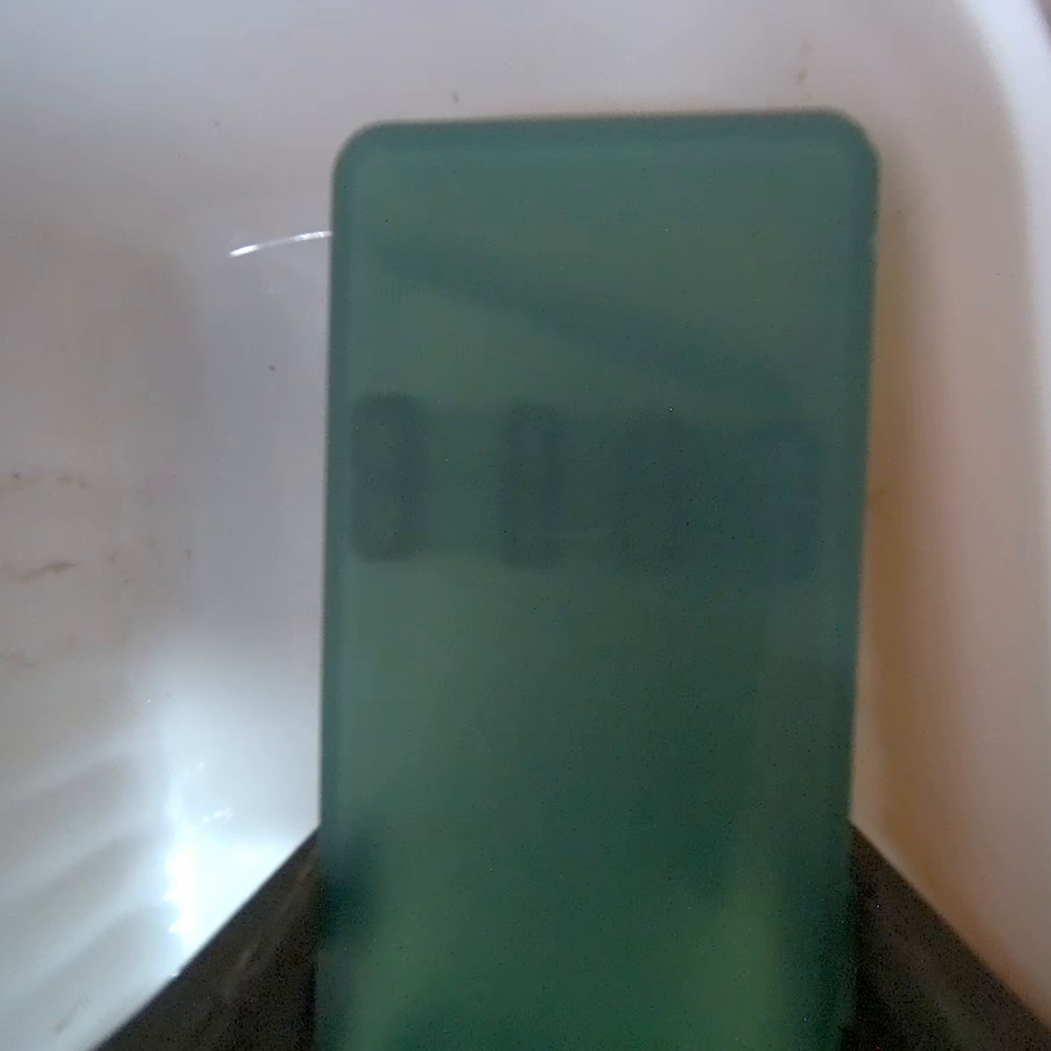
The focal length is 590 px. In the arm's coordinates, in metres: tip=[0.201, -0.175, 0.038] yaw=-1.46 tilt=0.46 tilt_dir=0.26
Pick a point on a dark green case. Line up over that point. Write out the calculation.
Dark green case: at (601, 290)
Spot straight below the gripper: (587, 779)
Gap right in the image ≈ 0.005 m
Gap up in the image ≈ 0.077 m
Image right, in the arm's axes = (cos(yaw), sin(yaw)) = (cos(-1.46), sin(-1.46)) = (0.111, -0.994)
Image up, in the arm's axes = (-sin(yaw), cos(yaw)) = (0.994, 0.111)
Move = gap right * image right + gap up * image up = 0.005 * (0.111, -0.994) + 0.077 * (0.994, 0.111) = (0.077, 0.004) m
Goal = tip + move = (0.201, -0.175) + (0.077, 0.004) = (0.278, -0.171) m
Length of the move = sqrt(0.077^2 + 0.004^2) = 0.077 m
Already lined up (within 0.02 m)? 0.077 >= 0.02, so no
